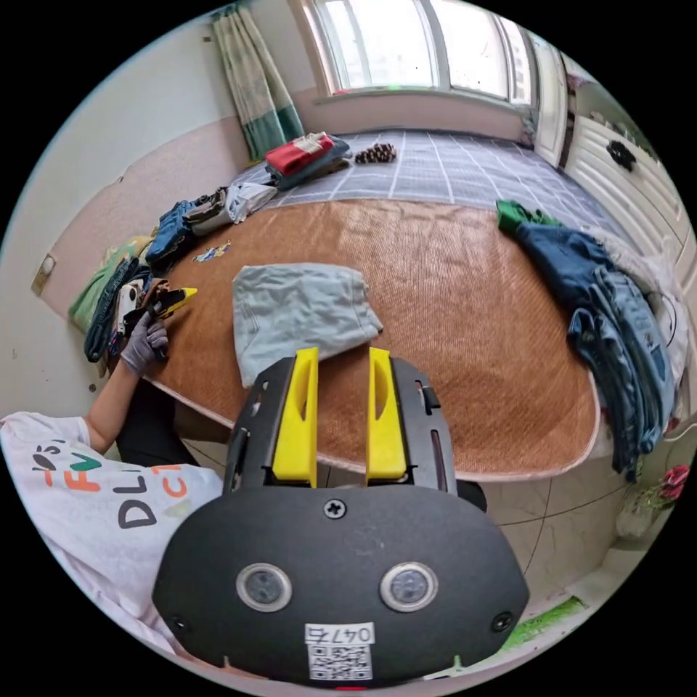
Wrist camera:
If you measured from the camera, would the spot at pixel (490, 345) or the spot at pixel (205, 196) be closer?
The spot at pixel (490, 345).
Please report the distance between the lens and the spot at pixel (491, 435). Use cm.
28.8 cm.
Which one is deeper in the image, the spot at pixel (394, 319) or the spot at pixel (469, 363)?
The spot at pixel (394, 319).
